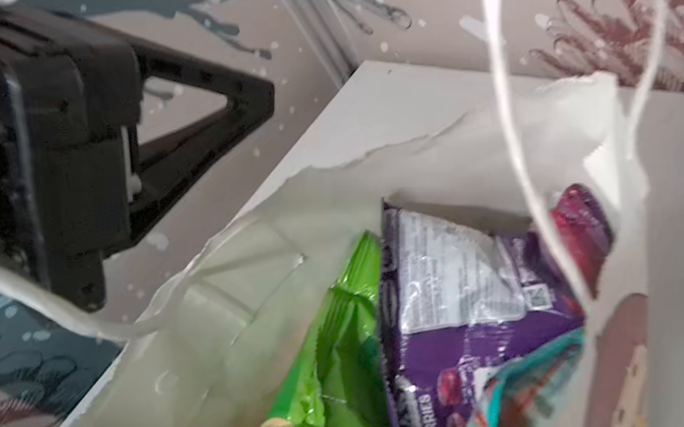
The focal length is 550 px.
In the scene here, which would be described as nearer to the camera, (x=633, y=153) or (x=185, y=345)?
(x=633, y=153)

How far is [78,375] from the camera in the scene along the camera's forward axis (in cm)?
75.9

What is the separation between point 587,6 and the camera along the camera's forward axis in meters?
0.518

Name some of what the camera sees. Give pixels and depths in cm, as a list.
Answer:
- purple packet [469,308]: 26.1 cm
- teal-and-white packet [520,394]: 21.0 cm

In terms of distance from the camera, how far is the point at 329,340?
280 mm

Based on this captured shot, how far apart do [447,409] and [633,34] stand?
42.7cm

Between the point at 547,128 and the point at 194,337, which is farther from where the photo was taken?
the point at 194,337

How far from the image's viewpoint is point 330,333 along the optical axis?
0.282 metres

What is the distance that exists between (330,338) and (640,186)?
0.160m

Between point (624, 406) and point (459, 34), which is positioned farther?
point (459, 34)

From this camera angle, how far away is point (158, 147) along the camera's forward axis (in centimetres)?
22.6

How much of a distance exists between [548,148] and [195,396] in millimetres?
192

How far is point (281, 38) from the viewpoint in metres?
0.819

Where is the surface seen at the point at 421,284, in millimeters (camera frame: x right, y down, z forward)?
(40, 31, 267)

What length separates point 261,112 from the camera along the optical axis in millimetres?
239

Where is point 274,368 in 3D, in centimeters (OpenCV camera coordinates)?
(-2.9, 7.3, 31.0)

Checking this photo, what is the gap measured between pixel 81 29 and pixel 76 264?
0.061m

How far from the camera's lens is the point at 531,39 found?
0.602 meters
